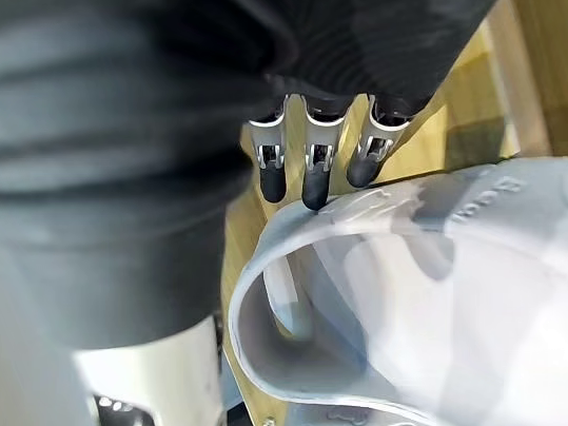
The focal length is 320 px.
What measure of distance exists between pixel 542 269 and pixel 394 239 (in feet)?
0.204

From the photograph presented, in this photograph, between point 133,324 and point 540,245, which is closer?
point 133,324

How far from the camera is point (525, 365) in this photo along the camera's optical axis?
0.472 ft

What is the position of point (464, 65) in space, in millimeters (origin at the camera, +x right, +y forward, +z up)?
(85, 148, 69)

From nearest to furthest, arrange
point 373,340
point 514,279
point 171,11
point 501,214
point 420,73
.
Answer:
point 171,11 → point 420,73 → point 501,214 → point 514,279 → point 373,340

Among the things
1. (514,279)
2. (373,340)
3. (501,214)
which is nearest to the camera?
(501,214)

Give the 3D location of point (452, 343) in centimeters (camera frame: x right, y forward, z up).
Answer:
(8.9, 16.3, -6.9)

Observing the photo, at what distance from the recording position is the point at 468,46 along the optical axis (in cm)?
14.5

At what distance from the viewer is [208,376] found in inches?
2.79

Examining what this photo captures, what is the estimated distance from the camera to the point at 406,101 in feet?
0.299

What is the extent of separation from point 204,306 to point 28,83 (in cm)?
4.6

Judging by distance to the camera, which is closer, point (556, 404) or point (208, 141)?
point (208, 141)

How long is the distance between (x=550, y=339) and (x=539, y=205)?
7.6 cm

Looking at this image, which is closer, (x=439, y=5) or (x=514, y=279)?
(x=439, y=5)

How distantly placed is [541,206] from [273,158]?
0.316ft

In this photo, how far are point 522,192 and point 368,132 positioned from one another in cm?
5.9

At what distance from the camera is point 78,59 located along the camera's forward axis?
0.039m

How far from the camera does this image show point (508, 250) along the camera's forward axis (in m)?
0.118

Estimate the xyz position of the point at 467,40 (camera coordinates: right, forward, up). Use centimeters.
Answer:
(3.9, 6.8, 3.7)

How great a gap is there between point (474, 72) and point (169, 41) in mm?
153

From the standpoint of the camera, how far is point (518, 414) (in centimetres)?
14.6

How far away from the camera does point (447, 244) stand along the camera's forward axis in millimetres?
151

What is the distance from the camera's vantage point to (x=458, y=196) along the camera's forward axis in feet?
0.389
